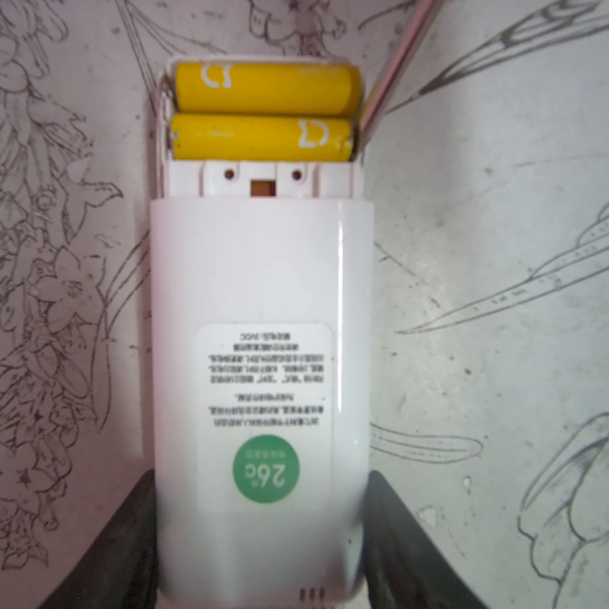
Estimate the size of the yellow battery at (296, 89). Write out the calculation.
Real size ≈ 4.4 cm
Opposite edges: (176, 87), (363, 91)
Size in pixels = sqrt((363 - 176)^2 + (91 - 87)^2) = 187 px
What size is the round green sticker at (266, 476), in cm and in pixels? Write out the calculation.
Real size ≈ 1.5 cm
Opposite edges: (266, 435), (266, 503)
Size in pixels = 503 - 435 = 68 px
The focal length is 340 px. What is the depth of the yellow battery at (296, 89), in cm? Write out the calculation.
Depth = focal length * real size / size in pixels = 340 * 4.4 / 187 = 8.0 cm
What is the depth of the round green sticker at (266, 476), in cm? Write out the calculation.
Depth = focal length * real size / size in pixels = 340 * 1.5 / 68 = 7.5 cm
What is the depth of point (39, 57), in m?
0.094
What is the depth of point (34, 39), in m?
0.094
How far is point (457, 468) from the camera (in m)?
0.098
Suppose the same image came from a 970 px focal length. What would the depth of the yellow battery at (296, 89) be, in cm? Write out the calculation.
Depth = focal length * real size / size in pixels = 970 * 4.4 / 187 = 22.8 cm
